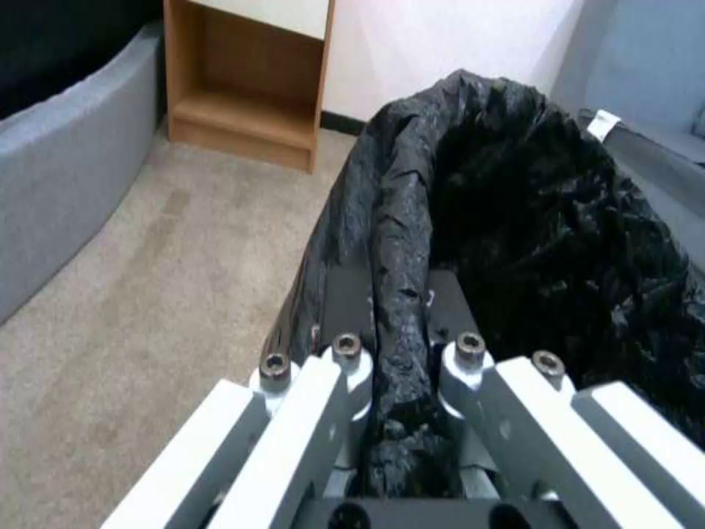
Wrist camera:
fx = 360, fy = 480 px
camera range to the spot at 161,483 - 0.06 metres
the spot at 385,421 to the black liner seen at 400,293 dist - 0.03 metres
the spot at 71,93 ↔ the spot at 18,101 distance - 0.09 metres
the spot at 161,483 to the spot at 255,169 dist - 0.97 metres
